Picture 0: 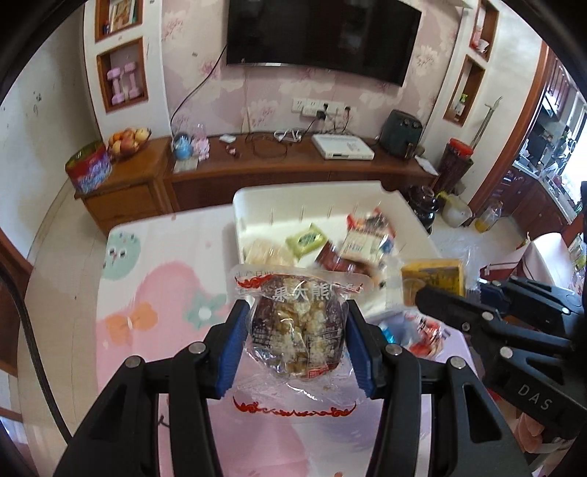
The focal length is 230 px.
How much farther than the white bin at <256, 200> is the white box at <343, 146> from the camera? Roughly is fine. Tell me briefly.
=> Just about 819 millimeters.
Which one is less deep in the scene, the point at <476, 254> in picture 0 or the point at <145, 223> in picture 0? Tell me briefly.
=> The point at <145, 223> in picture 0 is nearer the lens.
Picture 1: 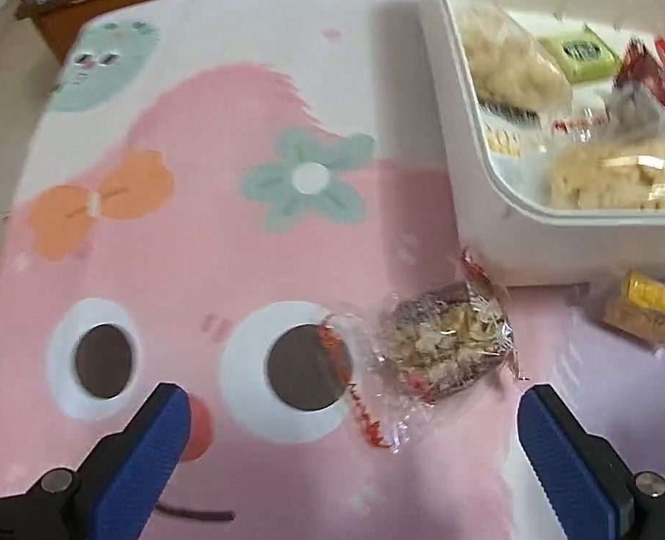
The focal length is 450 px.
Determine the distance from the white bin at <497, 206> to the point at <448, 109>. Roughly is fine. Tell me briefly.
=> Straight line: 90 millimeters.
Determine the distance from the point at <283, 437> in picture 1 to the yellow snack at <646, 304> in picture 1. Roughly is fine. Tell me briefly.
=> Estimated: 180 millimeters.
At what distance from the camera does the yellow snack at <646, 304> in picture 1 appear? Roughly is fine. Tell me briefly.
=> Estimated at 169 millimeters.
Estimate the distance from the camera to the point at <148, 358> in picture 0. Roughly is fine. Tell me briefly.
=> About 262 millimeters.
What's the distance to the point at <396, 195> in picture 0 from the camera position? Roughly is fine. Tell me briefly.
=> Around 411 millimeters.
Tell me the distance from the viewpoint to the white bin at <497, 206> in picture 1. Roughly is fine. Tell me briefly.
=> Maybe 142 millimeters.
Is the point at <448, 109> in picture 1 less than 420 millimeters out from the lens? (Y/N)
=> Y
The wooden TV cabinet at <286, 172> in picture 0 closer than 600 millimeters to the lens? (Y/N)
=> N
